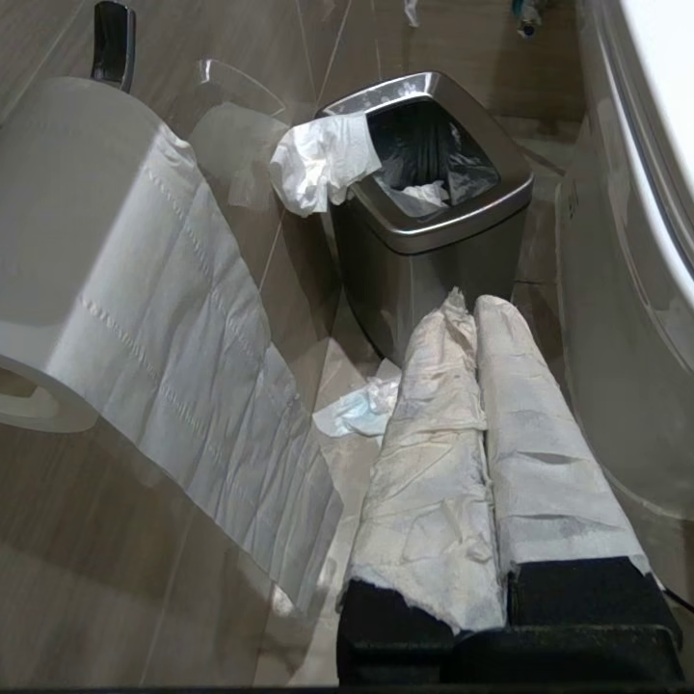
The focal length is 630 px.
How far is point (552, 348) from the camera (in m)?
0.861
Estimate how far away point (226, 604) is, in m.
0.586
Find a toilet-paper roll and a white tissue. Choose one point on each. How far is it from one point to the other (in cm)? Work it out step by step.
Toilet-paper roll: at (76, 280), depth: about 18.1 cm
White tissue: at (325, 157), depth: about 63.3 cm
Offset across the image: about 17.9 cm
Depth offset = 63.3 - 18.1 = 45.2 cm
Total distance = sqrt(offset across the image^2 + depth offset^2) = sqrt(17.9^2 + 45.2^2) = 48.6 cm
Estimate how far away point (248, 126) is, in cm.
52.7
